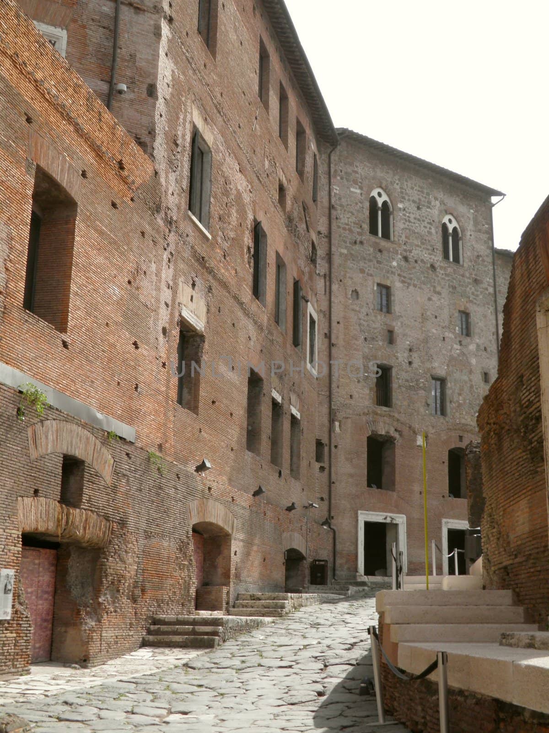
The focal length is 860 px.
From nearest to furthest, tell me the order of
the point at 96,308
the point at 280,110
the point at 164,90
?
the point at 96,308, the point at 164,90, the point at 280,110

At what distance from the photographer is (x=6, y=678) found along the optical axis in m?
8.00

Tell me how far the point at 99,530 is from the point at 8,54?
206 inches

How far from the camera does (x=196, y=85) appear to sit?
14.0 m

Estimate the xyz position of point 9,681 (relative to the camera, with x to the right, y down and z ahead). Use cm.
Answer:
(-244, 289, 796)

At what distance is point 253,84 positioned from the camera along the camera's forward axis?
17.2 meters

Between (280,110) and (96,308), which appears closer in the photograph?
(96,308)

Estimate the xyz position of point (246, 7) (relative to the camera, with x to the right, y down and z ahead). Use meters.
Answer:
(-0.55, -7.06, 17.05)

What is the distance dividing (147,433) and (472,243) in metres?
18.3

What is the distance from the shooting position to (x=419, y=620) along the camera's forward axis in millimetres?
7559

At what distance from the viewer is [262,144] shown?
58.1ft

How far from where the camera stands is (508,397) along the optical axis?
29.6ft

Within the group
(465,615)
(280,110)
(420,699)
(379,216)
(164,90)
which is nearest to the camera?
(420,699)

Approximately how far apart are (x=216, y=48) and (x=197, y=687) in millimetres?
10932

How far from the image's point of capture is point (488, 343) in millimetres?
26719

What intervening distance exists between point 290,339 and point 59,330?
33.3 ft

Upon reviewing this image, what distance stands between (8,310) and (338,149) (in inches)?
701

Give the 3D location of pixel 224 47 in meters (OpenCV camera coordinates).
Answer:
(-0.90, -5.71, 15.52)

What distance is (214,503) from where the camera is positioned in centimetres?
1366

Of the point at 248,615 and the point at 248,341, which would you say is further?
the point at 248,341

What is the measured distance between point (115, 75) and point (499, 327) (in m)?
18.2

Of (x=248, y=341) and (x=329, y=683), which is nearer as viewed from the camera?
(x=329, y=683)

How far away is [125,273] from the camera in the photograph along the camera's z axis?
11109mm
